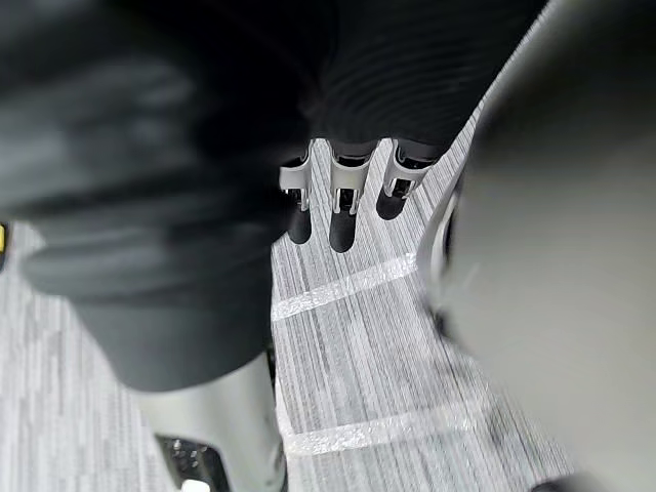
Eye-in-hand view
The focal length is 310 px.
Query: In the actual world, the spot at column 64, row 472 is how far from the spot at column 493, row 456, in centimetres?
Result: 108.2
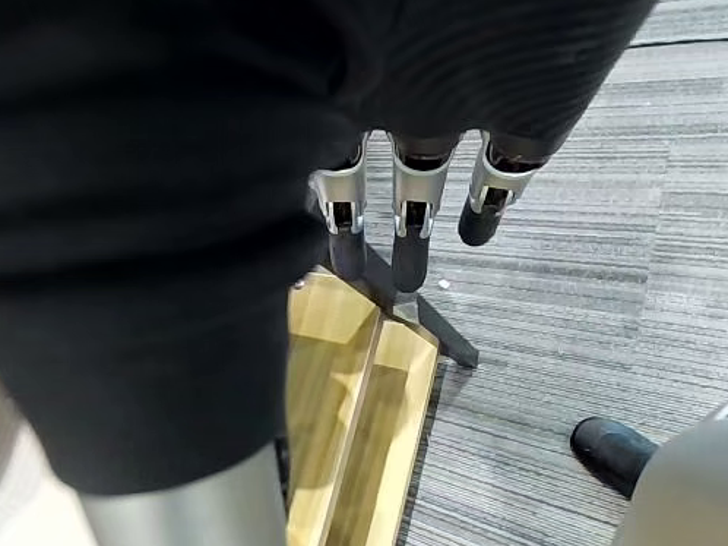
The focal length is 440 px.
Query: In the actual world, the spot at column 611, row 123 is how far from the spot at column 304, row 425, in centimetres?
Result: 57.3
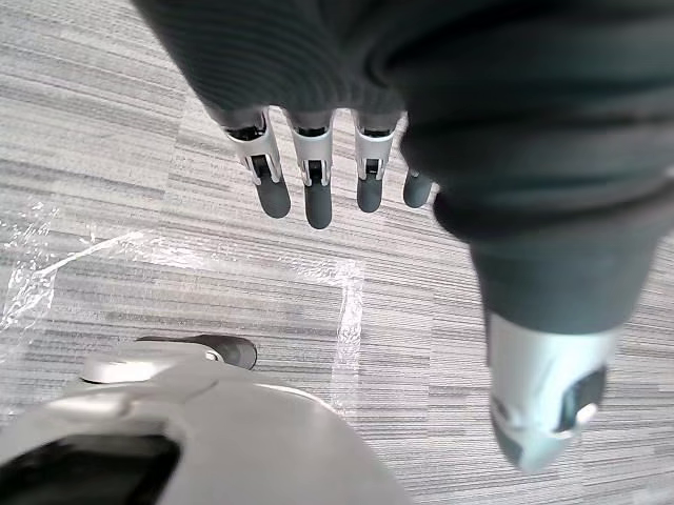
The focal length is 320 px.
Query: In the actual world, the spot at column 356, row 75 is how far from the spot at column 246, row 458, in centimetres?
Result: 12.1
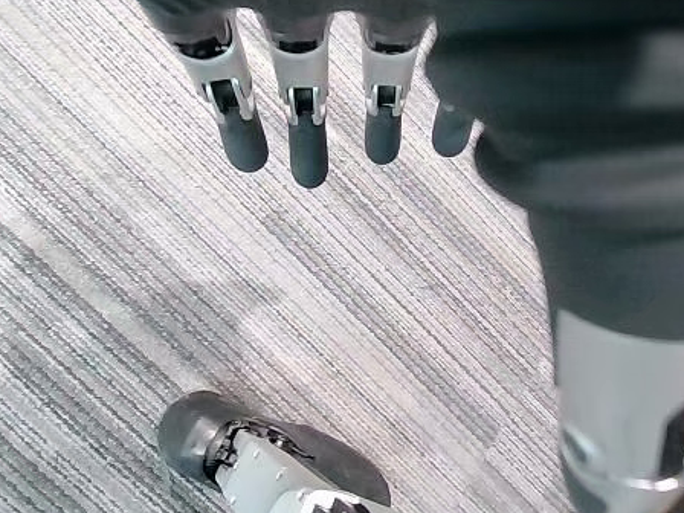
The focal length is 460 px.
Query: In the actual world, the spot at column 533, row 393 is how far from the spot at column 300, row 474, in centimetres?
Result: 26.5
